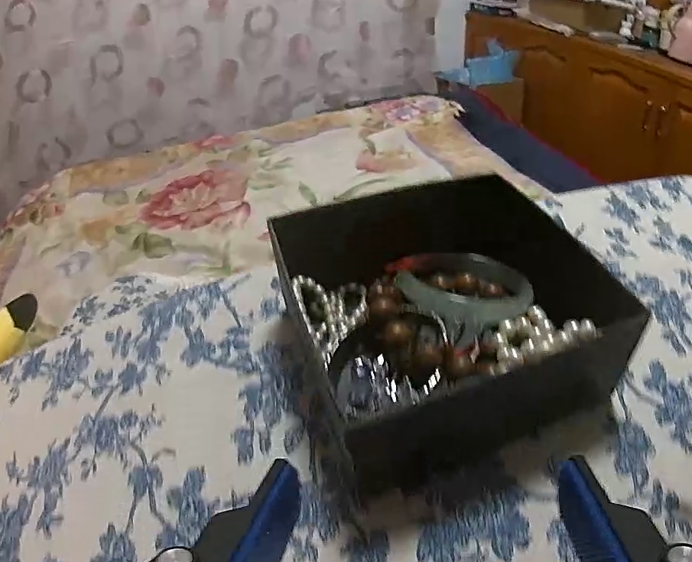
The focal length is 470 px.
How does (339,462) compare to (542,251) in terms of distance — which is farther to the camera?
(542,251)

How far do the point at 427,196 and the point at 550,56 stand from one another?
67.87 inches

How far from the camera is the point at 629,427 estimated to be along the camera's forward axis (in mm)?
177

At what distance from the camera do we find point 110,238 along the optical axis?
36.23 inches

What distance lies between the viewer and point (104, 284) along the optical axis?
78.5 centimetres

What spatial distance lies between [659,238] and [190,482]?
33.9 centimetres

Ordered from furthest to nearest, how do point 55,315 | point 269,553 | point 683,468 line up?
1. point 55,315
2. point 683,468
3. point 269,553

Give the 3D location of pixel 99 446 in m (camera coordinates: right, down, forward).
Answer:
(-0.125, 0.075, 0.199)

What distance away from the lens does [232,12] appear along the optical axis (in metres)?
1.67

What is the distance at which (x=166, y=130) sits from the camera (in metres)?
1.84

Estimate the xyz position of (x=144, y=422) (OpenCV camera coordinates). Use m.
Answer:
(-0.101, 0.065, 0.209)

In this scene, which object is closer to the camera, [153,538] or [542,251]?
[153,538]

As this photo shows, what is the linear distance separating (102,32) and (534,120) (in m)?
1.79

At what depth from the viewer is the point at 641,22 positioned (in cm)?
138.2

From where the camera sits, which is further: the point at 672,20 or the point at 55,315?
the point at 672,20

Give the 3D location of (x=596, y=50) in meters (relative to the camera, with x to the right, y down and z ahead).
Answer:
(0.827, -0.851, 1.349)

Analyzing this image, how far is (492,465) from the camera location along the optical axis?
0.569 ft

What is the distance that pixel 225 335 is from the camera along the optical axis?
0.25 metres

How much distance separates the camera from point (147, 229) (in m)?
0.93

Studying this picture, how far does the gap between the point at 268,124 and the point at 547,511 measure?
6.754 ft

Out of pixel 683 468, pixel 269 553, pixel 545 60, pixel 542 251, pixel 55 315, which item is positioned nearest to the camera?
pixel 269 553

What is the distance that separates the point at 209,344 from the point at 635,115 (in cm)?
155.4

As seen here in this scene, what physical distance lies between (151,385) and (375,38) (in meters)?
2.04
